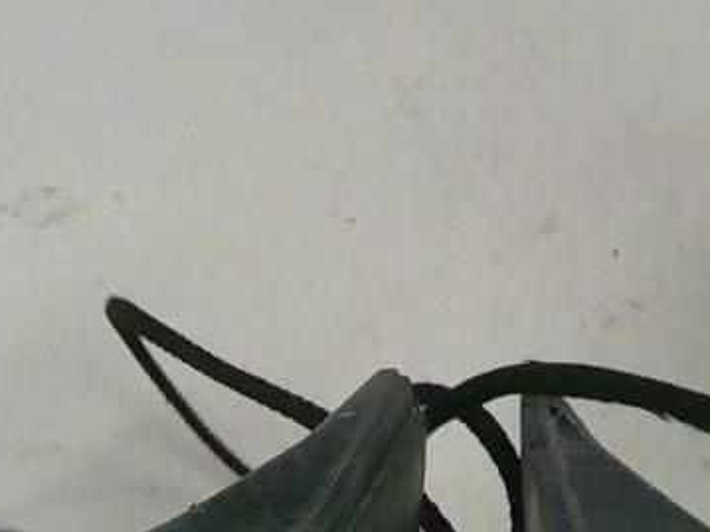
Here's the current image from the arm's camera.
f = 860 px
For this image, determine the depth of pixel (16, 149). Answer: around 13.9 inches
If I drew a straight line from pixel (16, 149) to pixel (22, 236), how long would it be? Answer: around 1.6 inches
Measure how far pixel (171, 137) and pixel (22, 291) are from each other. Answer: around 3.7 inches
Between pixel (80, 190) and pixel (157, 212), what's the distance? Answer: around 1.1 inches
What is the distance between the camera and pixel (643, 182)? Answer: around 17.4 inches
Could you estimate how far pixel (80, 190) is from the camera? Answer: around 13.8 inches
